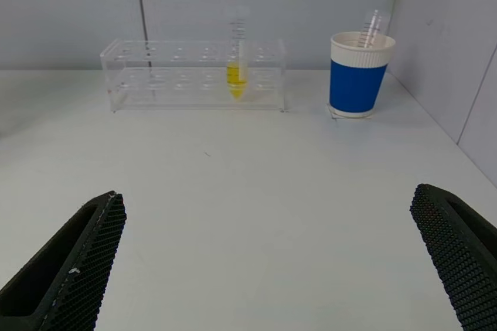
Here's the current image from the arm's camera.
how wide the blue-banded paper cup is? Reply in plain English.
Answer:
Something like 6.3 centimetres.
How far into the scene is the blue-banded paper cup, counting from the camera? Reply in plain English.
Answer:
That's 45.0 centimetres.
